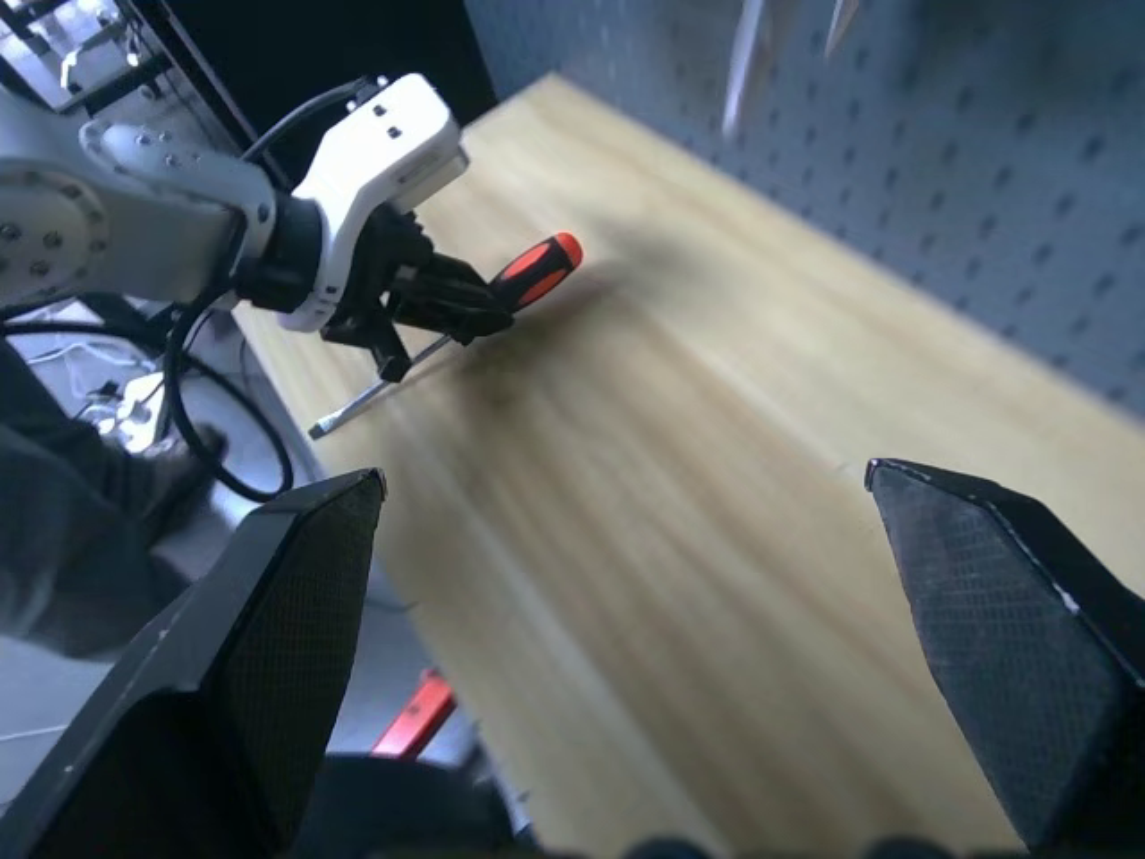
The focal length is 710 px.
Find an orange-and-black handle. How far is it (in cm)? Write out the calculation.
Location: (550, 260)
Opposite edges: (498, 300), (577, 241)
Span in pixels = √((577 - 498)² + (300 - 241)²) = 99 px
True span ≈ 5.4 cm
Distance = focal length · true span / span in pixels = 710 · 5.4 / 99 = 38.7 cm
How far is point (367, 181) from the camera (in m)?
0.285
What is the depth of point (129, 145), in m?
0.257
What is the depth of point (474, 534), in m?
0.344
